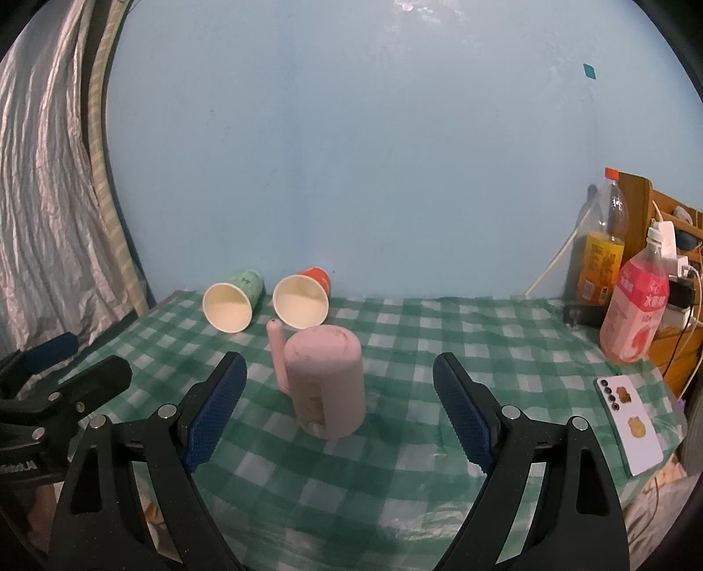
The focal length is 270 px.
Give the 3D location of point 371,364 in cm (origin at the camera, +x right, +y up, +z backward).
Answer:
(3.9, -10.1, -33.5)

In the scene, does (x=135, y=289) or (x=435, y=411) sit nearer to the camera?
(x=435, y=411)

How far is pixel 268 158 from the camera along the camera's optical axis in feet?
1.409

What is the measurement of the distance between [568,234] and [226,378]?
0.559m

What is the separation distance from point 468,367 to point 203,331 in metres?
0.416

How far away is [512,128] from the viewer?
12.67 inches

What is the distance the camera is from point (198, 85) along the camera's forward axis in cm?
37.9

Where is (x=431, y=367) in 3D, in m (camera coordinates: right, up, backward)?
(0.112, -0.103, -0.317)

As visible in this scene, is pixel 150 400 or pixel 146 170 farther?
pixel 146 170

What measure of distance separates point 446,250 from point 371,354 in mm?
224

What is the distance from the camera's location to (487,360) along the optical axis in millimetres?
312

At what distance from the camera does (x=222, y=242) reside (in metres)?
0.520

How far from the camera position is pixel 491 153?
1.153 ft

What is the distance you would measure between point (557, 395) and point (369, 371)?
245 mm

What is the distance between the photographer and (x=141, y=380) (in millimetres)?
304

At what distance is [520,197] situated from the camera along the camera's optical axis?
369 millimetres

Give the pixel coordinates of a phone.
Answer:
[628, 420]

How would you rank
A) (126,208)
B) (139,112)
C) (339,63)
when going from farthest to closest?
(126,208) > (139,112) > (339,63)
